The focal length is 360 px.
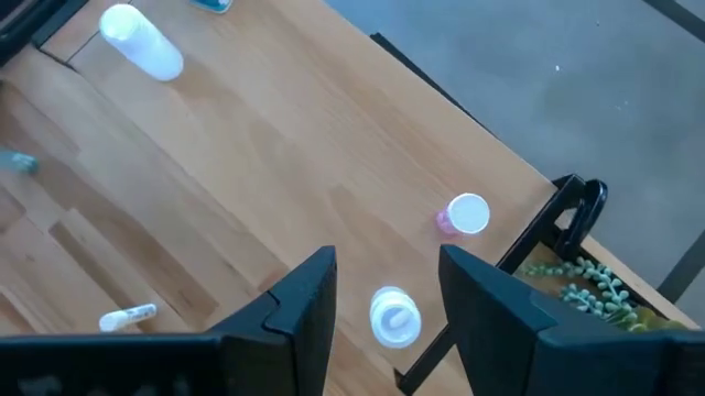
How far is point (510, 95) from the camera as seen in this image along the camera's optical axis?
1.346m

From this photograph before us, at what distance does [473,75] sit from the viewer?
1.361 metres

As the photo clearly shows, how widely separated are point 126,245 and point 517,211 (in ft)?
1.483

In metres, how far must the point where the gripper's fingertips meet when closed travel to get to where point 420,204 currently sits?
0.189

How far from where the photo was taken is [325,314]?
0.083 metres

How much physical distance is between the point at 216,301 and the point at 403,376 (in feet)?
0.873

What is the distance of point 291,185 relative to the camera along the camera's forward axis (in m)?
0.300

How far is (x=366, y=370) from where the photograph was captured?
1.371 feet

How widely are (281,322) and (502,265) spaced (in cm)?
25.3

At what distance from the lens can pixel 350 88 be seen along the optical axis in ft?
1.022

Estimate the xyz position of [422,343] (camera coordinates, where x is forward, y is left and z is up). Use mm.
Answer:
(277, -48, -113)

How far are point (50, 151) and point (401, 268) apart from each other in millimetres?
491

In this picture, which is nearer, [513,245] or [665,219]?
[513,245]

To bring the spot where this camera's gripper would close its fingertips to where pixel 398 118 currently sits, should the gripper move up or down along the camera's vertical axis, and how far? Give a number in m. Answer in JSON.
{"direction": "up", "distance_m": 0.088}

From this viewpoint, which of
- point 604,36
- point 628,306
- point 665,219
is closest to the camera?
point 628,306

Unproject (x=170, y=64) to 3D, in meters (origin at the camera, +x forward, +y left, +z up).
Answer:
(0.302, 0.163, 0.115)

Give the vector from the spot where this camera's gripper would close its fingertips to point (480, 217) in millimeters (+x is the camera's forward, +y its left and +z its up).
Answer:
(121, -67, 7)

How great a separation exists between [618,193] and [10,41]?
5.340 feet

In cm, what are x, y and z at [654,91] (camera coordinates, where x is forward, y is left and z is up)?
(133.9, -111.2, 40.6)

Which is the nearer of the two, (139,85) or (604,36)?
(139,85)

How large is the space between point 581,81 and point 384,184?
1402mm

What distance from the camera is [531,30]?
4.550 ft

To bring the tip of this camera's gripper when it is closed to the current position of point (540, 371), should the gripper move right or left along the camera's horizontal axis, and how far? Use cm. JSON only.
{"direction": "right", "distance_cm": 1.9}

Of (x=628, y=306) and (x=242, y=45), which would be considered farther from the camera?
(x=628, y=306)

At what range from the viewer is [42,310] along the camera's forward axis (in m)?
0.433

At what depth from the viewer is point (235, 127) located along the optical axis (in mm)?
309

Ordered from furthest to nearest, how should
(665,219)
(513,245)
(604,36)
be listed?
(604,36) > (665,219) > (513,245)
